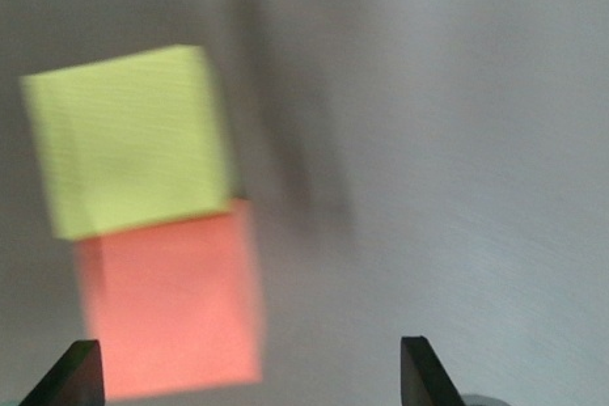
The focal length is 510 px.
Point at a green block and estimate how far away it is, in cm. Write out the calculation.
Position in the image: (127, 127)
Edge pixels: (113, 59), (147, 225)
Apparent size = √((147 − 113)² + (225 − 59)²) = 169 px
Physical size ≈ 5.8 cm
Distance from the camera = focal length × physical size ÷ apparent size = 510 × 5.8 ÷ 169 = 17.5 cm
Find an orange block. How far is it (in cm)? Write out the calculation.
Position in the image: (170, 291)
Edge pixels: (161, 225), (184, 390)
Apparent size = √((184 − 161)² + (390 − 225)²) = 167 px
Physical size ≈ 6.1 cm
Distance from the camera = focal length × physical size ÷ apparent size = 510 × 6.1 ÷ 167 = 18.6 cm
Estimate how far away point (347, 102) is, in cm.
23.6
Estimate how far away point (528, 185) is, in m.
0.230
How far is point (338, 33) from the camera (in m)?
0.235
